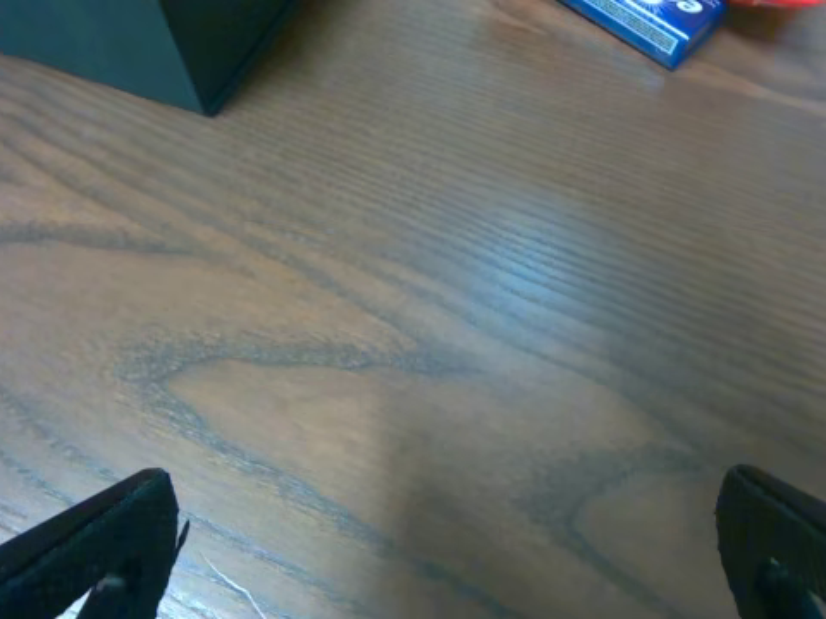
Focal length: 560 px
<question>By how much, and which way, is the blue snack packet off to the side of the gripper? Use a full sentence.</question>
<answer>Relative to the jaws, the side-to-side position of the blue snack packet is 0.102 metres to the right.</answer>
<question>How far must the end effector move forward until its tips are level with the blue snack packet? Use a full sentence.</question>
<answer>Along the gripper's pointing direction, the blue snack packet lies ahead of the fingertips by 0.216 metres.</answer>
